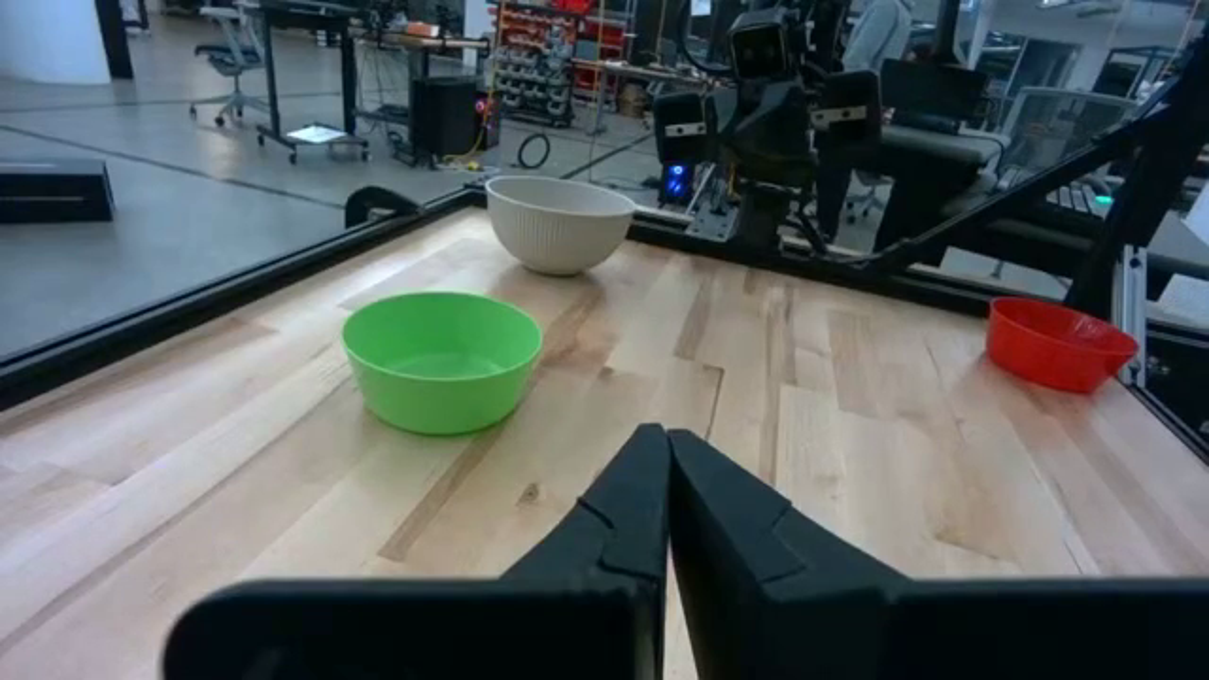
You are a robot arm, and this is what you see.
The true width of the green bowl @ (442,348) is 4 in.
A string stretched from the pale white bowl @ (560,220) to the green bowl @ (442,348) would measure 8 in.
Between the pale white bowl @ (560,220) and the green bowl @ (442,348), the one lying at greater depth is the pale white bowl.
